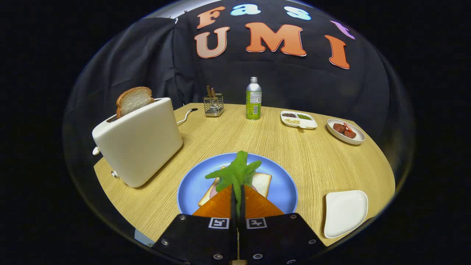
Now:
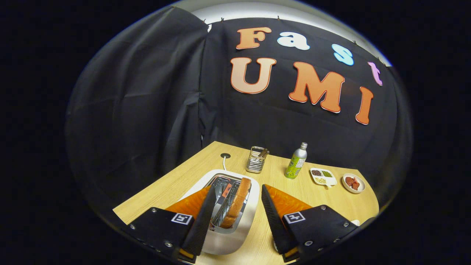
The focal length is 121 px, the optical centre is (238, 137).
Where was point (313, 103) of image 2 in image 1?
[273, 50]
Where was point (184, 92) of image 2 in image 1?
[160, 71]
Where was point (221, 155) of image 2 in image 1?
[189, 110]
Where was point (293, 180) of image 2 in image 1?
[254, 121]
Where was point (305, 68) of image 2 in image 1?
[257, 26]
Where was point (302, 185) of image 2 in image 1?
[265, 125]
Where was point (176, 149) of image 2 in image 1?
hidden
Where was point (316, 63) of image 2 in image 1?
[268, 21]
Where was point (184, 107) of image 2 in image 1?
[163, 83]
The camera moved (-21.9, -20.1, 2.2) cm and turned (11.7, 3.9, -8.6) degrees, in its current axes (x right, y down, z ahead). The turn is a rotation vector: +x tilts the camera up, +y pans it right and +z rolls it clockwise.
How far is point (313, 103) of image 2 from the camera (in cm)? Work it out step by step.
In image 1: (273, 50)
Lens distortion: too large to triangulate
Depth by eye ≈ 62.0 cm
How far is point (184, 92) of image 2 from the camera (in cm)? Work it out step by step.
In image 1: (160, 71)
Lens distortion: too large to triangulate
Depth by eye ≈ 74.6 cm
